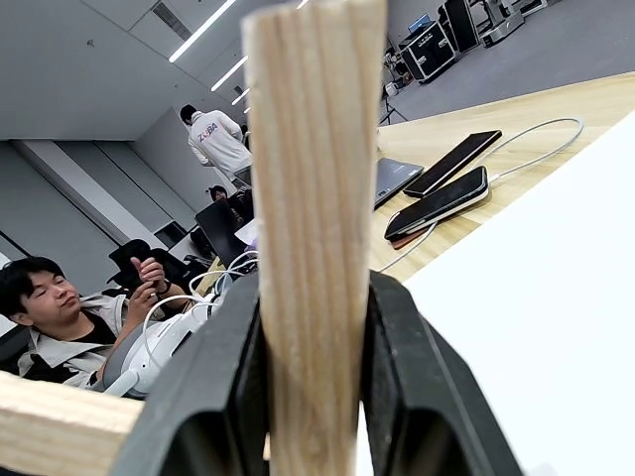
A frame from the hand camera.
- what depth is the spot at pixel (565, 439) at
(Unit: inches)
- 6.2 inches.
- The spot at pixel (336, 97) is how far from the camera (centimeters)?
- 5.7 centimeters.
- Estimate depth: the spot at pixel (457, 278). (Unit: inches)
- 12.1 inches.
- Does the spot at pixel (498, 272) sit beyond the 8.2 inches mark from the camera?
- Yes.
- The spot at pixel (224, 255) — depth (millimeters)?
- 880 millimeters.
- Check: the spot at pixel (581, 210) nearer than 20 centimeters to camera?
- No.
